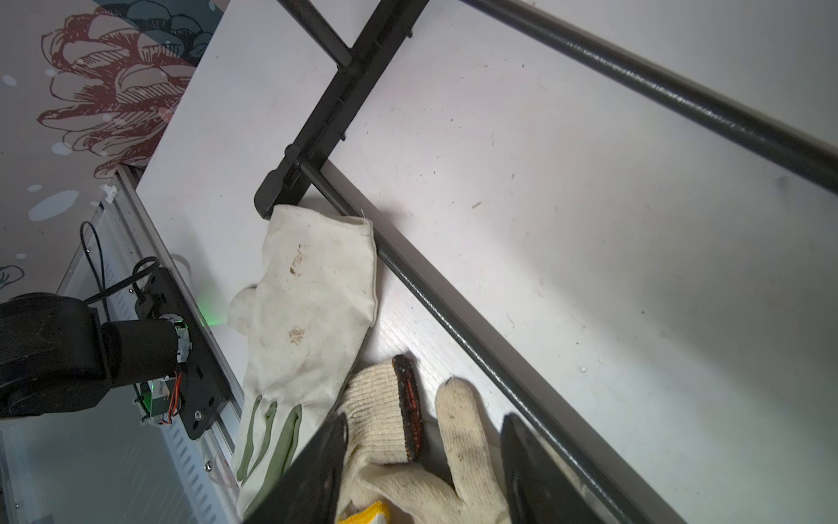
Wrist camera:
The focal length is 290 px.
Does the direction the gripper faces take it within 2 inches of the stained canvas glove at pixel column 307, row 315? no
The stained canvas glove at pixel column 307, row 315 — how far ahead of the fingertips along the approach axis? 6.3 inches forward.
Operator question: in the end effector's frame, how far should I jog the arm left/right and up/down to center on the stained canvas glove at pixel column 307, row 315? 4.3 inches left, then 3.1 inches down.
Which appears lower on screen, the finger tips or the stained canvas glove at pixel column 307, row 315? The finger tips.
